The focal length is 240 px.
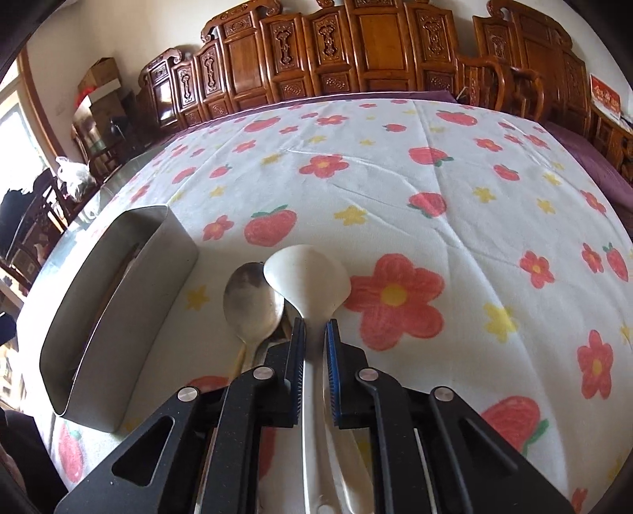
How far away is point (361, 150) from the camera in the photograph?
0.897 ft

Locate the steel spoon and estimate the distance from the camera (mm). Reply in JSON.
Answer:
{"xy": [253, 305], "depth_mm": 149}

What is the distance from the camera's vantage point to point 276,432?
0.110 metres

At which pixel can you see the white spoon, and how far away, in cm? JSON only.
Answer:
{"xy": [307, 273], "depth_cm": 13.6}

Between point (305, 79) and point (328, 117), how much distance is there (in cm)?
83.5

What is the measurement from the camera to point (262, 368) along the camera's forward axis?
0.081 meters

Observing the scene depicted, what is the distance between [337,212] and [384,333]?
0.115 meters

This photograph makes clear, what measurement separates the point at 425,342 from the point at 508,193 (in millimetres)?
190

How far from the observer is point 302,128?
364mm

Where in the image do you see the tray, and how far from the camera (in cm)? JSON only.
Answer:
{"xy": [119, 301], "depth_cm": 12.9}

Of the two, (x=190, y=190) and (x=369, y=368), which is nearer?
(x=369, y=368)

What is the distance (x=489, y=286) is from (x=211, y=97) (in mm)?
1573

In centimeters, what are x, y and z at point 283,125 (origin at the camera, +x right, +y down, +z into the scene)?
(-5.9, -26.4, 39.9)

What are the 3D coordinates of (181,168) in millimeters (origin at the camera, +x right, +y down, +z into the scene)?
(-256, -189, 391)

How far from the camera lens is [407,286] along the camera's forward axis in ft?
0.493

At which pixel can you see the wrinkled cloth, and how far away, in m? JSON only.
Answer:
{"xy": [435, 198], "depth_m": 0.195}

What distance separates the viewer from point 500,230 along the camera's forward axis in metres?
0.159

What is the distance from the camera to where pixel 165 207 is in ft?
0.594

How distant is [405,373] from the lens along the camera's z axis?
0.384 ft

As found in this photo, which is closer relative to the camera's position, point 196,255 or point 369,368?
point 369,368

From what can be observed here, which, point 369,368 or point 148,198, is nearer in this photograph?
point 369,368
